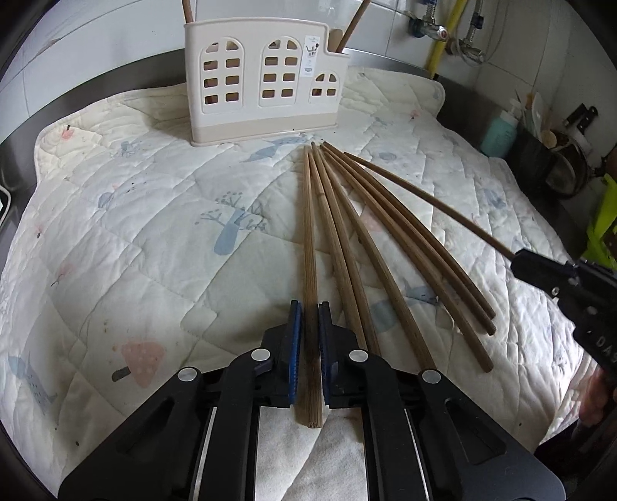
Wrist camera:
Judging from the image, how far is the surface at <127, 245> from the cream utensil holder seen at <262, 77> (centimetres)? Roughly is fine. Roughly 20 centimetres
For the log: distance between the surface at <485, 167> and the teal bottle seen at <499, 133> (centimetres)? Roughly is fine. Roughly 16 centimetres
Say how far the surface at <378, 159> is from the quilted mat seen at <135, 231>. [centimetres] Roughly is fine. Roughly 25 centimetres
How far away from the viewer does the teal bottle seen at <499, 133> sit (centimetres)? Roughly is fine. Roughly 34 centimetres
What's the depth of the surface at <378, 159> in this frame (centimetres)? Roughly is fine. Roughly 25 centimetres
Depth-wise, the cream utensil holder seen at <262, 77> or the surface at <181, 344>: which comes first? The surface at <181, 344>
Would you say the surface at <316, 261> or the surface at <485, 167> is farther from the camera? The surface at <485, 167>
Let me know the depth of the surface at <447, 354>. [centimetres] Roughly is fine. Roughly 12 centimetres
